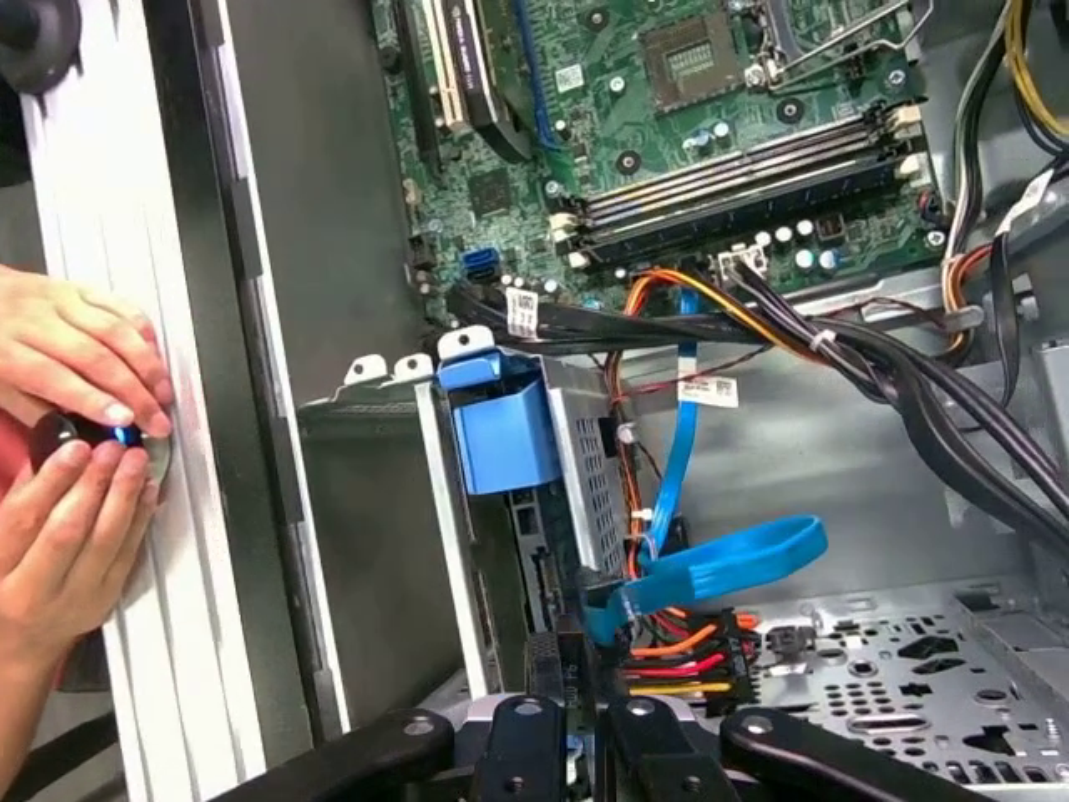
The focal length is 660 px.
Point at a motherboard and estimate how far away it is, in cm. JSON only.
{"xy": [588, 142], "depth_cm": 32.8}
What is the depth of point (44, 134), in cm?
47.5
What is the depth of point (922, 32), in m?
0.281
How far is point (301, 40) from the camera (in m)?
0.277
